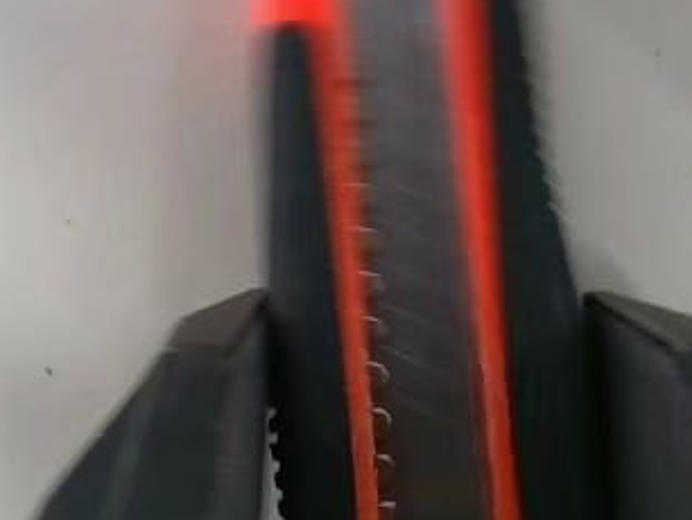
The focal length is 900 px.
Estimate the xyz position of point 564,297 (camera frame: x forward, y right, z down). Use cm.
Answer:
(9.0, 2.2, 0.4)

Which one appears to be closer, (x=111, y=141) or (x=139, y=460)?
(x=139, y=460)

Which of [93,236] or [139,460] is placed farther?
[93,236]

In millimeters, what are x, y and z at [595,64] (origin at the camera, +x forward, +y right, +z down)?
(96, 27, -21)

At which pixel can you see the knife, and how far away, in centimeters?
(403, 252), 8.8 centimeters

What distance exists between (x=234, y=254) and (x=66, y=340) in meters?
0.022

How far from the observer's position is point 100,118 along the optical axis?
10.1 cm

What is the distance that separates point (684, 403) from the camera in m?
0.074

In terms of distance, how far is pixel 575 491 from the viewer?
0.277 feet

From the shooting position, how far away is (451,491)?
0.083m

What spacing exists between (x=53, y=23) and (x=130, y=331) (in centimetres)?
3.7

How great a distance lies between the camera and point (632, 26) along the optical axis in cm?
9.7

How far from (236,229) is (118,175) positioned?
15 millimetres

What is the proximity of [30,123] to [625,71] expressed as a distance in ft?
0.220

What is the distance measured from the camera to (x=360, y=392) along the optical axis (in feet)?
0.281

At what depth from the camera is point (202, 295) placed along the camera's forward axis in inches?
3.79

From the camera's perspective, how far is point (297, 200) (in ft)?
0.299
